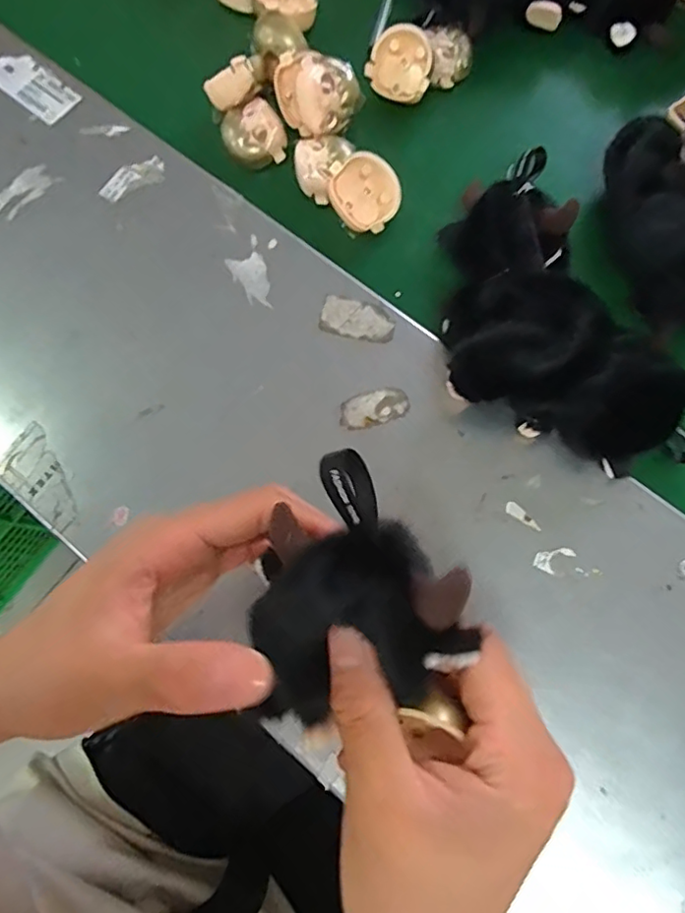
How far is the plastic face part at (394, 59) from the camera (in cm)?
41.9
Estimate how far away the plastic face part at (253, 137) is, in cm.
42.5
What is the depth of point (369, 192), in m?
0.40
